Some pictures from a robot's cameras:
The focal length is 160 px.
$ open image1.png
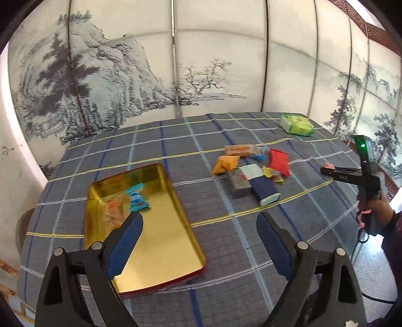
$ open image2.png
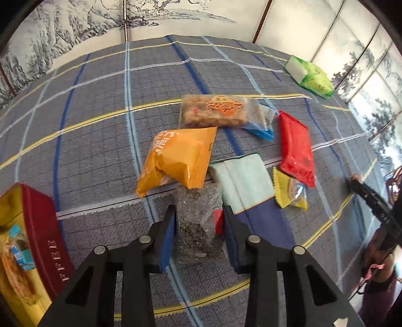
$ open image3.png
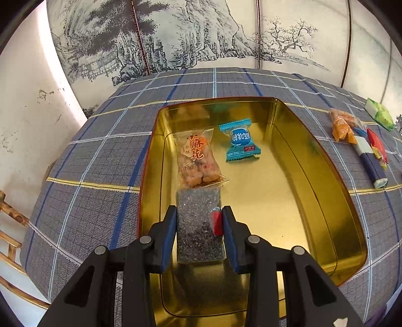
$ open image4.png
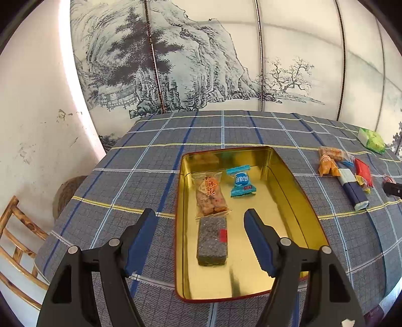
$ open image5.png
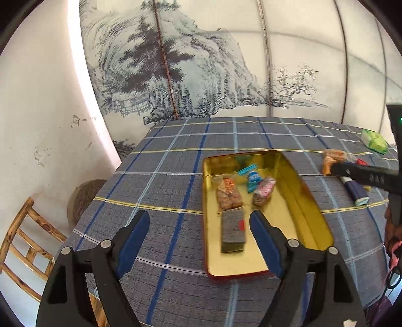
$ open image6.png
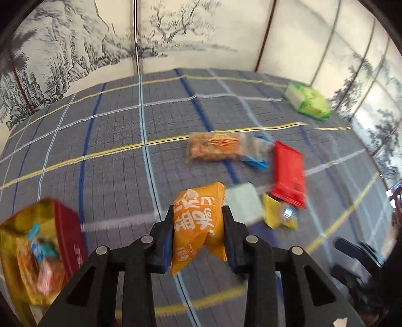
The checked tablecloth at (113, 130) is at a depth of 9.0 in.
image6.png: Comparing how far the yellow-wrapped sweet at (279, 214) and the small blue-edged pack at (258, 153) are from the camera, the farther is the small blue-edged pack.
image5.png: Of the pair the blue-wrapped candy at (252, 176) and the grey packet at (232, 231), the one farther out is the blue-wrapped candy.
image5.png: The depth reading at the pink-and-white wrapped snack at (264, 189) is 9.8 in.
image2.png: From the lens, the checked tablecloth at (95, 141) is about 5.6 in away.
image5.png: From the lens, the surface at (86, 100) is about 28.3 in away.
